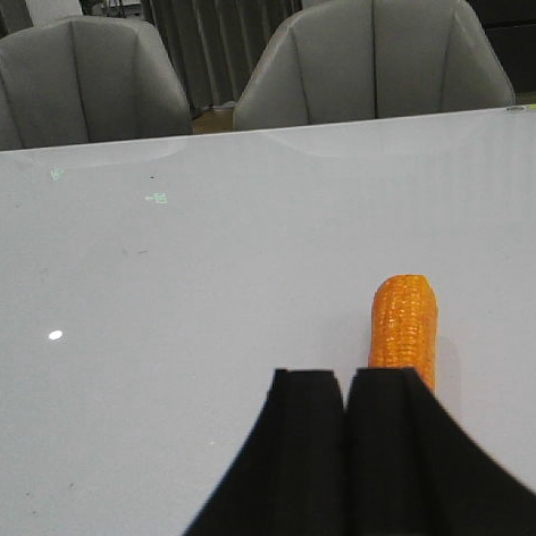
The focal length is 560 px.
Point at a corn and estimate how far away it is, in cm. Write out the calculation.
Location: (404, 324)
Endpoints: (372, 329), (438, 332)
Span in pixels = √((438 - 372)² + (332 - 329)²) = 66 px
Real span ≈ 4.1 cm
Distance = focal length · real span / span in pixels = 560 · 4.1 / 66 = 34.8 cm
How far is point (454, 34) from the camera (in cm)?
92.4
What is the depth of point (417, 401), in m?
0.10
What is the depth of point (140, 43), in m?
1.11
